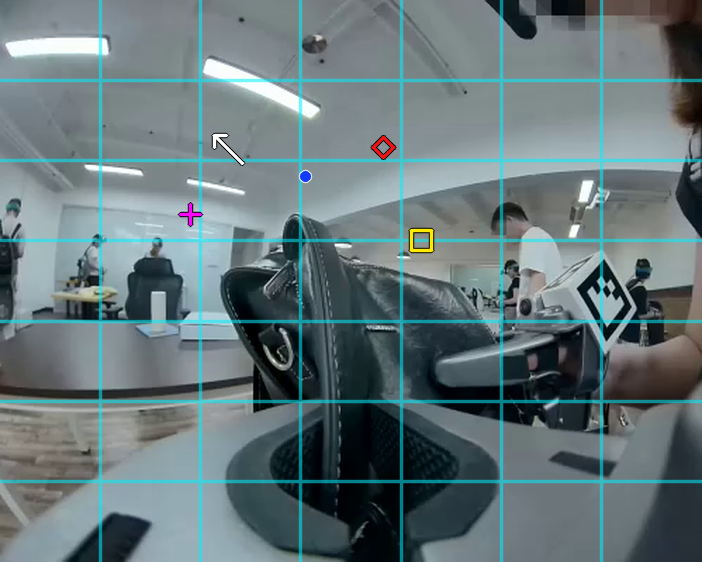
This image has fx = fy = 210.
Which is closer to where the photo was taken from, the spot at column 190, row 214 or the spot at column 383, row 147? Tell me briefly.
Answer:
Should be the spot at column 383, row 147.
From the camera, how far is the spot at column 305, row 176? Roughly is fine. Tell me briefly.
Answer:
Approximately 15 feet.
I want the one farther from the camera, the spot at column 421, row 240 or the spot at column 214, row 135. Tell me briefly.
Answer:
That's the spot at column 421, row 240.
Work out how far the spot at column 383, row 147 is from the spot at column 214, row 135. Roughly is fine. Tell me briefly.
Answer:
Straight line: 11 feet.
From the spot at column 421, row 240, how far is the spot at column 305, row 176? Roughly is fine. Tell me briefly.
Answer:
Roughly 16 feet.
